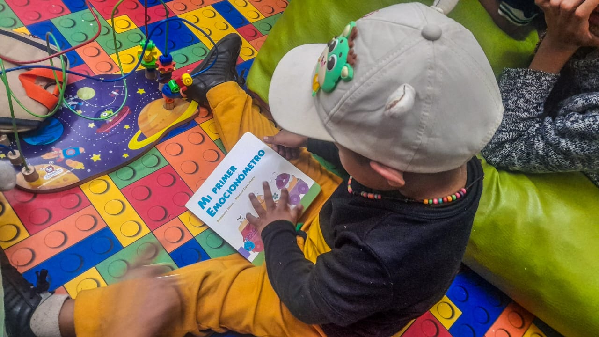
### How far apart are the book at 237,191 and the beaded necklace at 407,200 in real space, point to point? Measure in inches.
About 13.1 inches apart.

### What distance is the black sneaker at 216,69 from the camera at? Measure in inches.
36.2 inches or so.

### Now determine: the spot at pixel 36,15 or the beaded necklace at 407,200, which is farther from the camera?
The spot at pixel 36,15 is farther.

